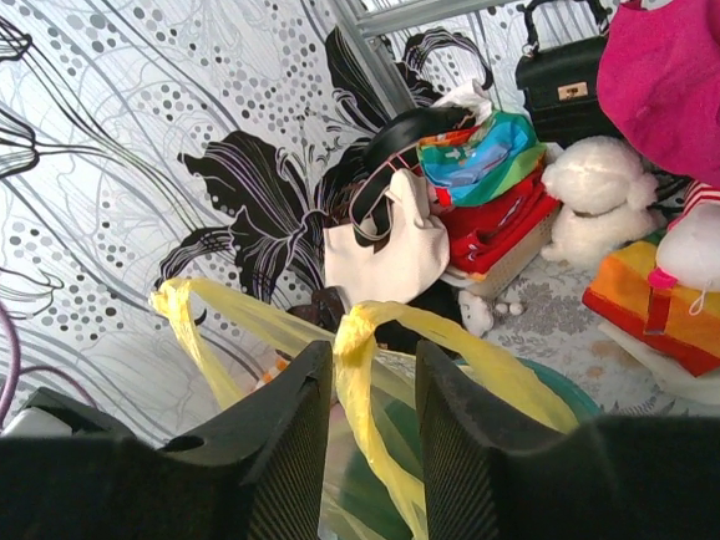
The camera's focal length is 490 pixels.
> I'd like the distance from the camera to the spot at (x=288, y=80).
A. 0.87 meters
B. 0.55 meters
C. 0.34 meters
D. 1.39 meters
A. 0.87 meters
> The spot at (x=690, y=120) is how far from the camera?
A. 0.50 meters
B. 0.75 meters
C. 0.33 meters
A. 0.50 meters
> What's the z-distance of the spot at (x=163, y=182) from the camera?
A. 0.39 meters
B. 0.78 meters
B. 0.78 meters
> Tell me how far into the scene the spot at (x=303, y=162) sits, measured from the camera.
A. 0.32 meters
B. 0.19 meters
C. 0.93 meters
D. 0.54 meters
C. 0.93 meters
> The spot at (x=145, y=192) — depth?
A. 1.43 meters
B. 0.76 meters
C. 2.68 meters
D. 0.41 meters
B. 0.76 meters
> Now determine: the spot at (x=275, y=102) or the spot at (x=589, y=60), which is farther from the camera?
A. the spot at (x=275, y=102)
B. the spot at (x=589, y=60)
A. the spot at (x=275, y=102)
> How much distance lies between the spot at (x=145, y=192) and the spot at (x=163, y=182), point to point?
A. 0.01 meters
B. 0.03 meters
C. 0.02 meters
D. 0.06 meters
B. 0.03 meters
